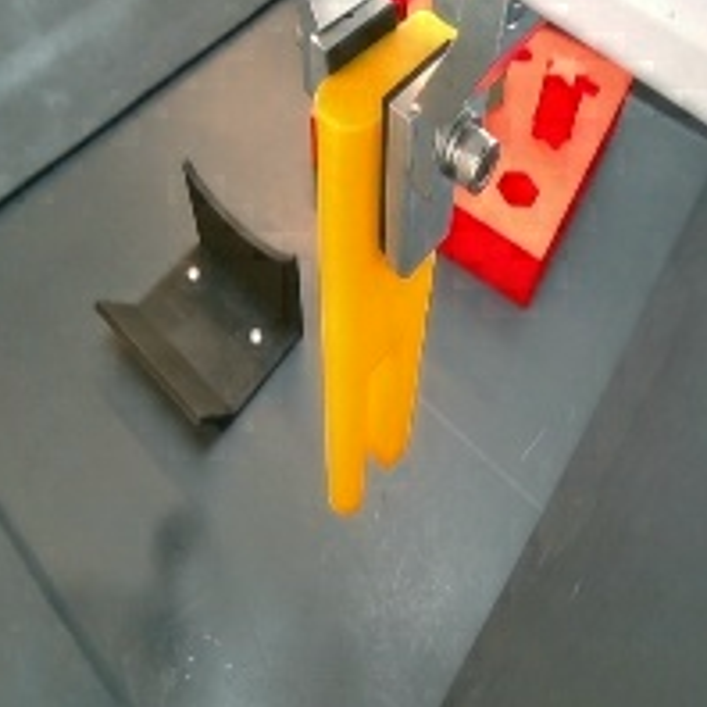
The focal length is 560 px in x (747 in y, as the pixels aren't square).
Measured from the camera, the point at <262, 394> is 43.5 centimeters away.
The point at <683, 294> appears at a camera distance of 44.5 centimeters.
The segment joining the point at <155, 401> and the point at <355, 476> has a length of 25.8 centimeters.
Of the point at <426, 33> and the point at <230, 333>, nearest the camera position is the point at <426, 33>.
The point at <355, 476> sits 22.3 centimeters from the camera.
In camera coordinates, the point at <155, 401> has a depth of 43.1 centimeters.
